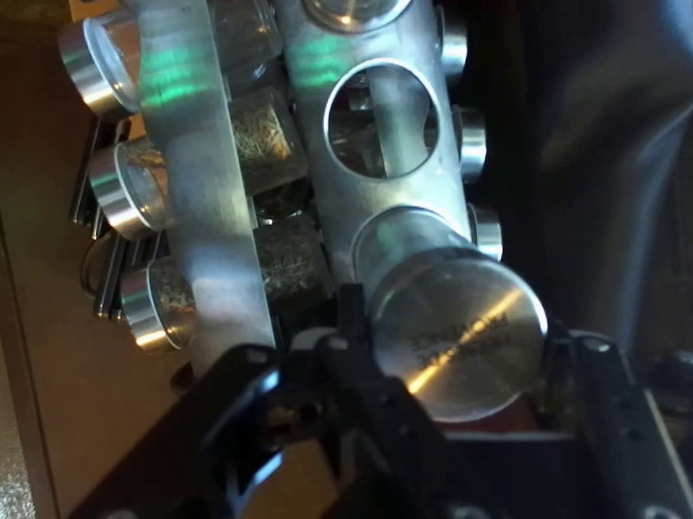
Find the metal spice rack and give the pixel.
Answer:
[302,65]

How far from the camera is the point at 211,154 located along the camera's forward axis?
0.575 feet

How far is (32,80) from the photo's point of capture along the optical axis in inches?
21.84

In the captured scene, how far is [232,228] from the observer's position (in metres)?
0.18

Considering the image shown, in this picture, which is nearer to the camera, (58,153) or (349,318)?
(349,318)

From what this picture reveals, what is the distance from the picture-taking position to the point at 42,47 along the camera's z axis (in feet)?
1.83

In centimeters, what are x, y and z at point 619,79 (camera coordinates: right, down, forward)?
(13.4, -8.8, 26.3)

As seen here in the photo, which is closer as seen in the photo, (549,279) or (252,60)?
(252,60)

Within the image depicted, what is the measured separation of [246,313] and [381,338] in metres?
0.06

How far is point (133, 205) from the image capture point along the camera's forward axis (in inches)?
7.22

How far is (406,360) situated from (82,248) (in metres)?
0.50

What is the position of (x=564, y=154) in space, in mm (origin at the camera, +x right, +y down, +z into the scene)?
(126, -61, 308)

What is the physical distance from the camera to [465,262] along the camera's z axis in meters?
0.14

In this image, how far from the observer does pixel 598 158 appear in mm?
290

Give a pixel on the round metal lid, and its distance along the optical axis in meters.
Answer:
(460, 339), 0.138 meters

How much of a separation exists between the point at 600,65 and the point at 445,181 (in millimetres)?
132

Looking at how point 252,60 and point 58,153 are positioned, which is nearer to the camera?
point 252,60

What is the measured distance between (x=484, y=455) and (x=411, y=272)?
0.06 m

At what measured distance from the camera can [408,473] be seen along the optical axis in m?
0.08
